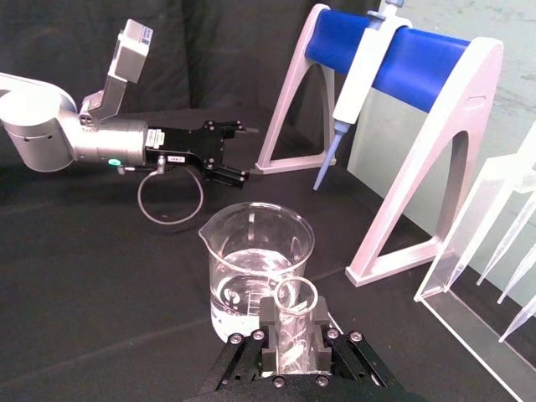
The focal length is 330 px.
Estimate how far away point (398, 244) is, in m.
0.482
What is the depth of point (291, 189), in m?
0.576
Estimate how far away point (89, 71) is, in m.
0.707
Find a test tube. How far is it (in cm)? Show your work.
Position in the image: (293, 324)
Endpoints: (275, 325), (313, 325)
Size in the image = 313 − 275 = 38 px
Real size ≈ 1.6 cm
Distance = focal length × real size / size in the image = 330 × 1.6 / 38 = 13.9 cm
